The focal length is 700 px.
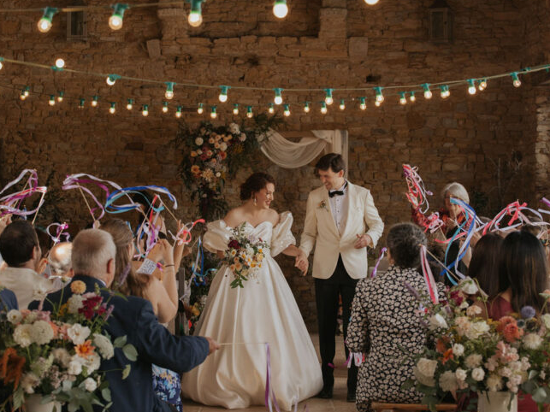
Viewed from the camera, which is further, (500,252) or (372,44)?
(372,44)

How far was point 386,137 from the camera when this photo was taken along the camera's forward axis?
9.41m

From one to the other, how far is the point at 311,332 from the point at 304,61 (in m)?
3.63

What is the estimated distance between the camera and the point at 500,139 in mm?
9329

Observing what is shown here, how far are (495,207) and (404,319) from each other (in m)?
6.13

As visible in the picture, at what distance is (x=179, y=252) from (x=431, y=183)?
590 cm

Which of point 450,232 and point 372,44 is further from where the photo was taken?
point 372,44

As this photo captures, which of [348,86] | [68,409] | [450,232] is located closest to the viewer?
[68,409]

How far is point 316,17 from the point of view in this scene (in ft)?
31.2

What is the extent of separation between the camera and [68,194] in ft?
30.9

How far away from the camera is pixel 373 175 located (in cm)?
942

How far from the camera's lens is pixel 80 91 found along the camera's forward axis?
953 centimetres

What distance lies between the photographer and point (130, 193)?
8.51 metres

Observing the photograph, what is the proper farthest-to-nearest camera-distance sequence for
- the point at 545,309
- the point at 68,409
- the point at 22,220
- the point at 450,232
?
1. the point at 450,232
2. the point at 22,220
3. the point at 545,309
4. the point at 68,409

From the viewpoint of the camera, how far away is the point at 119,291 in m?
3.08

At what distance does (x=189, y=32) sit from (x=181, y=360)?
737 cm

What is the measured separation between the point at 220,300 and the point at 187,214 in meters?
4.25

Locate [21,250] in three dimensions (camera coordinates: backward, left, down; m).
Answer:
(-3.62, 1.32, 0.23)

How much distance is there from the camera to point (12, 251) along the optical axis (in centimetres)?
361

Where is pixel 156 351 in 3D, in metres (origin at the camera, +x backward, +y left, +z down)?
(-2.73, 0.47, 0.57)

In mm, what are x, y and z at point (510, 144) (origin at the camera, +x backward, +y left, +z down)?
(-9306, -3140, -828)

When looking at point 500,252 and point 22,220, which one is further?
point 22,220

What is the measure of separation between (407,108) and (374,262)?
7.01ft
